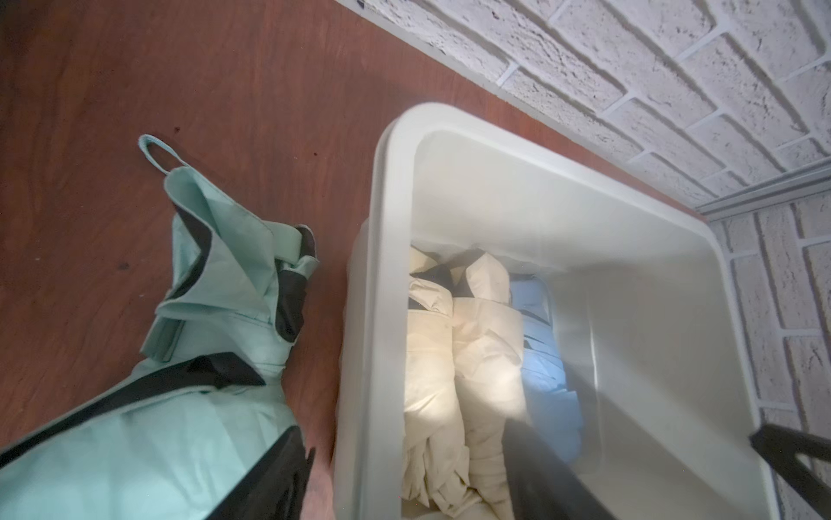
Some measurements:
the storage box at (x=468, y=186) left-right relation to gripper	right
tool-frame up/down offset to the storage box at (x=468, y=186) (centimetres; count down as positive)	-5.3
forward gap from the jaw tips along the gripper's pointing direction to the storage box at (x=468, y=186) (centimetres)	10.0
